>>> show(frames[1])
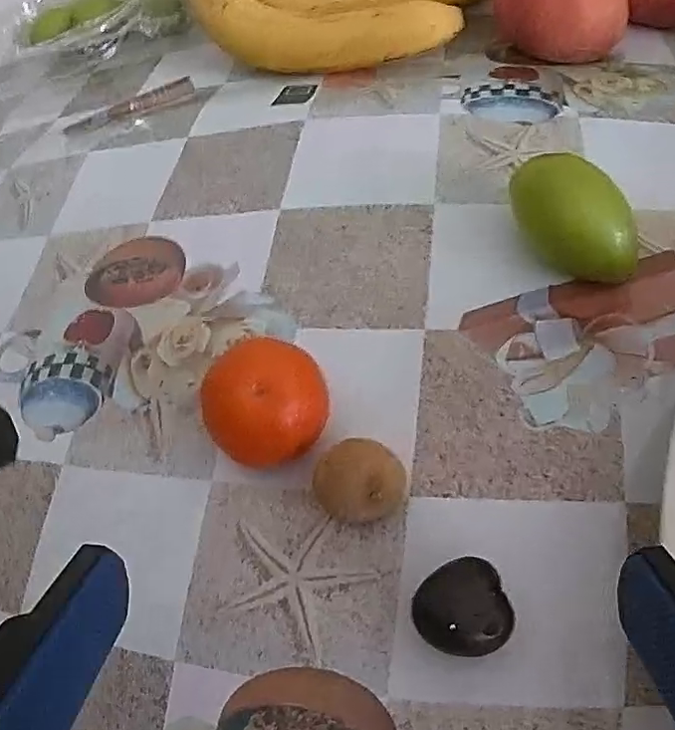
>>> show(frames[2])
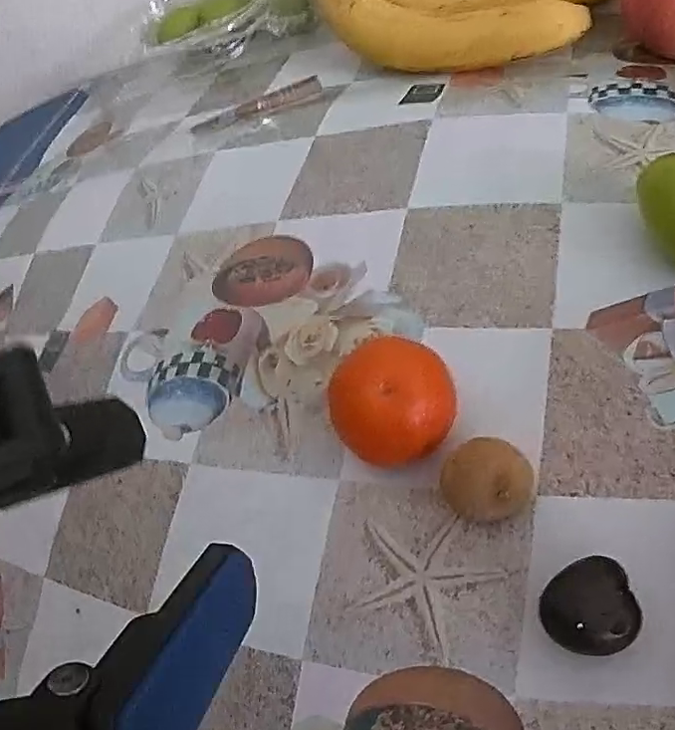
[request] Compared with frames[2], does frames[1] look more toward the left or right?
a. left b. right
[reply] b. right
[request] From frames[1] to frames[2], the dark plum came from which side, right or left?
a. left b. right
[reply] a. left
